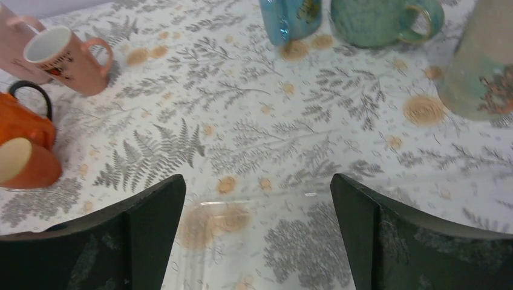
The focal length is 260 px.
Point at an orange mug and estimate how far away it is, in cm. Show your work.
Location: (31, 169)
Edge pixels: (30, 141), (30, 188)
Apparent size = 188 - 141 = 47 px
True size ~ 6.0 cm
Distance = focal length * true size / apparent size = 260 * 6.0 / 47 = 33.2 cm
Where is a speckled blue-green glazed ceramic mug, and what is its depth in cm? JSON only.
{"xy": [293, 17], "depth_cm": 34.5}
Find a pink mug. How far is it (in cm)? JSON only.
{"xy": [16, 33], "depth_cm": 39.0}
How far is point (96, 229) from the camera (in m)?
0.073
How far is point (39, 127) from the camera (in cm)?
36.6
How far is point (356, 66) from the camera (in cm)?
33.1
